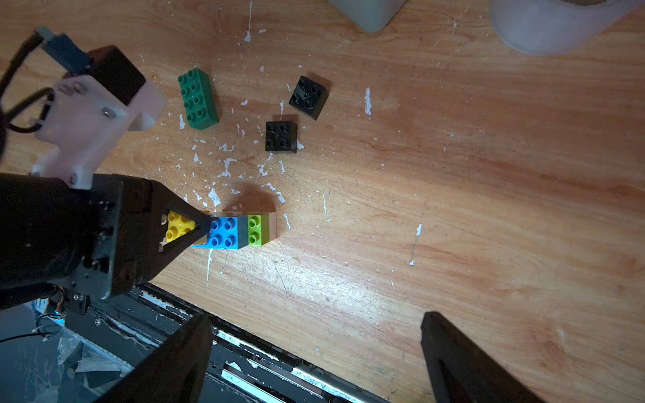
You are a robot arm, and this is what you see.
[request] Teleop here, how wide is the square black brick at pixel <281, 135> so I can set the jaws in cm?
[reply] The square black brick at pixel <281, 135>: about 3.6 centimetres.
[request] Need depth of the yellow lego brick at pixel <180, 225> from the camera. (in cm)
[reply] About 21.2 centimetres.
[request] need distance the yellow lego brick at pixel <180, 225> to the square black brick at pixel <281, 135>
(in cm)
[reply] That's roughly 13.5 centimetres.
